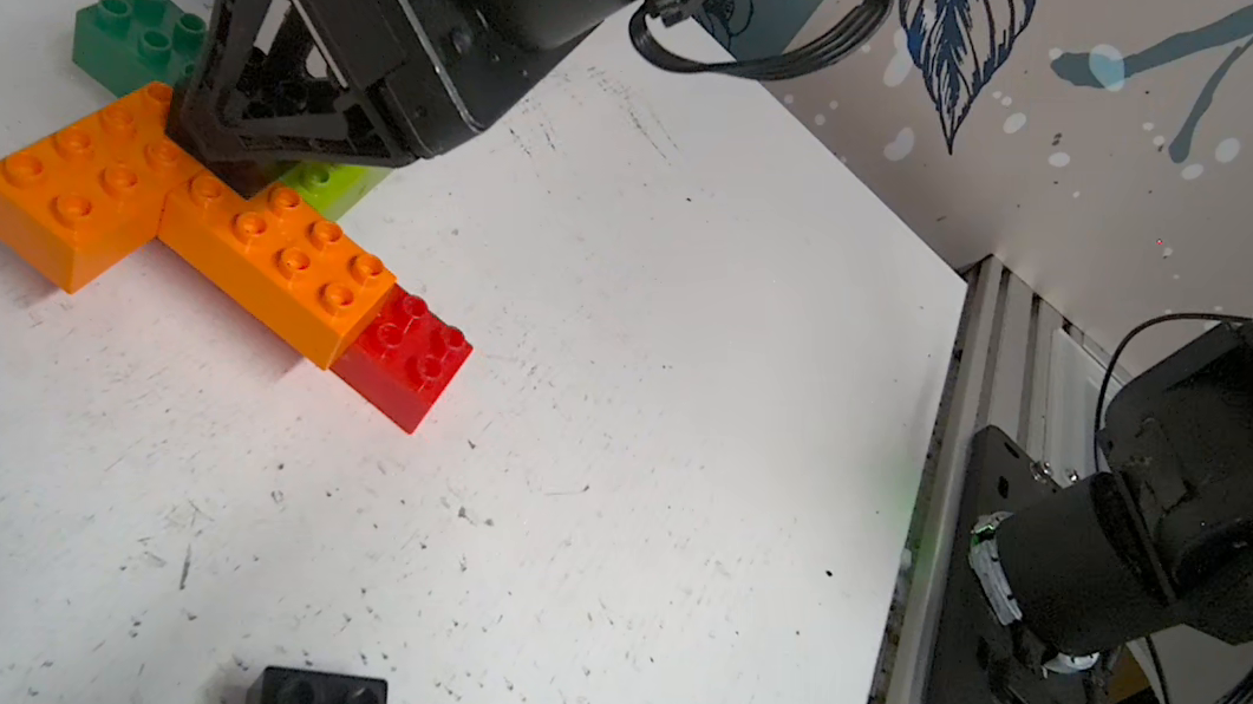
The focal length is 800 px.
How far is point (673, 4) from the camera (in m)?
0.175
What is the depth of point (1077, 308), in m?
0.605
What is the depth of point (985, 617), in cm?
35.4
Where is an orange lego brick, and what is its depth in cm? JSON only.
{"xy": [267, 247], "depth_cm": 23.8}
